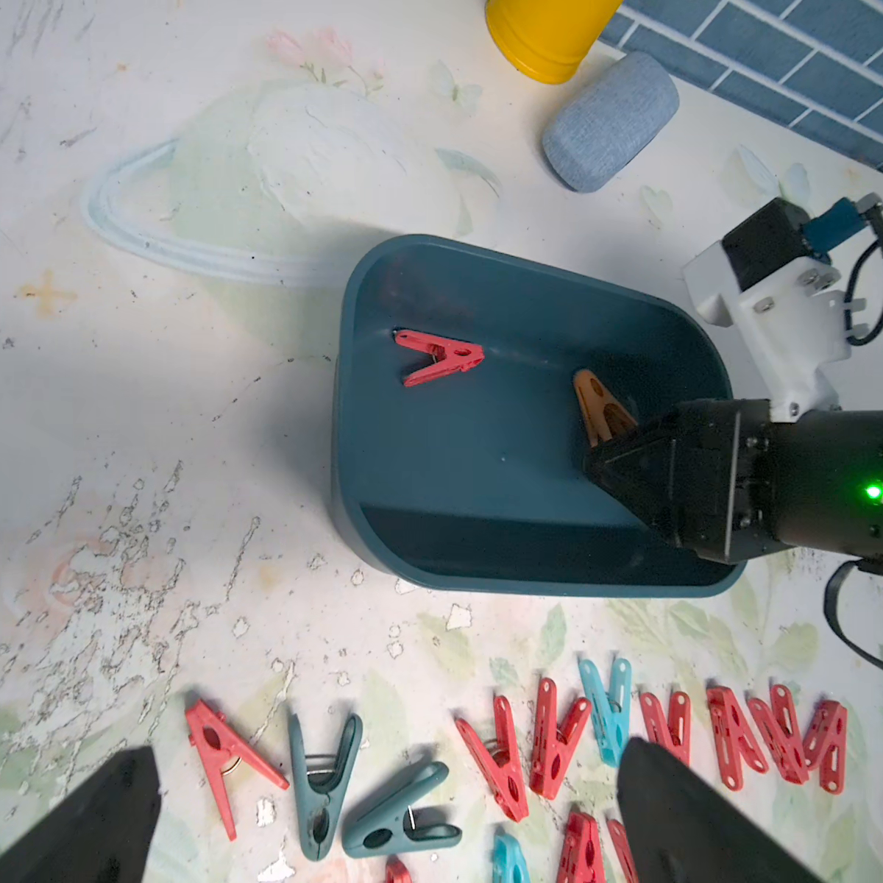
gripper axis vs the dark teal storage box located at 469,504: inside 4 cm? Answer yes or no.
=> No
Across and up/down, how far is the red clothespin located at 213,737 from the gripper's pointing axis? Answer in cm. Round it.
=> 8 cm to the left, then 11 cm down
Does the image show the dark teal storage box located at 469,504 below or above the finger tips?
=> Above
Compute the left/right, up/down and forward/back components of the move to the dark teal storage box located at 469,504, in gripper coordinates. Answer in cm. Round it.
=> 5 cm to the right, then 6 cm down, then 19 cm forward
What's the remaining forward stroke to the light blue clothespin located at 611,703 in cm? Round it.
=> ~14 cm
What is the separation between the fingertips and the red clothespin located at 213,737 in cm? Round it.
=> ~16 cm
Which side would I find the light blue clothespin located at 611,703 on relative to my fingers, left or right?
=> Right
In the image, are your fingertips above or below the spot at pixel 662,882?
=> Above
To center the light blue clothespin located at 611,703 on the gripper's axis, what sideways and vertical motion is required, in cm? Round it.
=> 13 cm to the right, then 16 cm down
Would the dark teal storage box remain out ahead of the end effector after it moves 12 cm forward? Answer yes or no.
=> Yes
